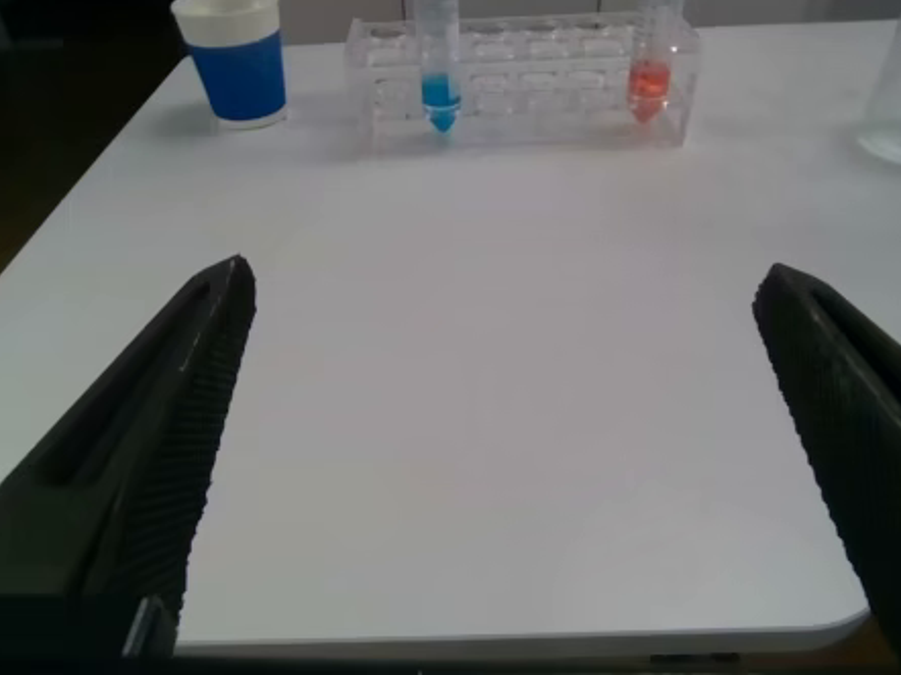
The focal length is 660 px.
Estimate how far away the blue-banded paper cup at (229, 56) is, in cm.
48.1
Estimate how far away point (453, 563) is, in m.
0.24
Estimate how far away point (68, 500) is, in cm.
6.9
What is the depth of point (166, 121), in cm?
54.1
